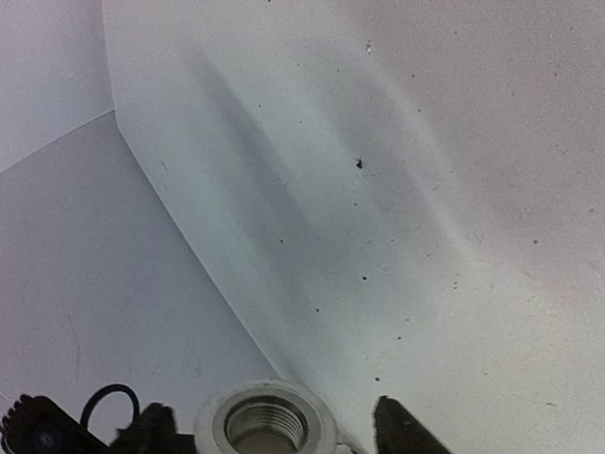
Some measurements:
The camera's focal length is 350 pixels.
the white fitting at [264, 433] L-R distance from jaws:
5 mm left
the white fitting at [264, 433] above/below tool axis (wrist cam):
9 mm down
